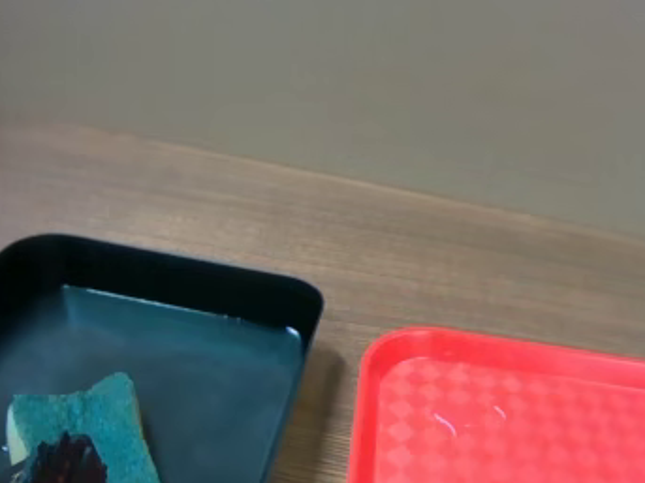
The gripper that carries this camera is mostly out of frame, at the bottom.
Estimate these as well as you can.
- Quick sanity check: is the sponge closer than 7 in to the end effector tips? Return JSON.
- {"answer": false}
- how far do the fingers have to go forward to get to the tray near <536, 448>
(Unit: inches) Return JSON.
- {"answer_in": 7.3}
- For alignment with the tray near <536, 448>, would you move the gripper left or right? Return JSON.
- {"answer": "right"}
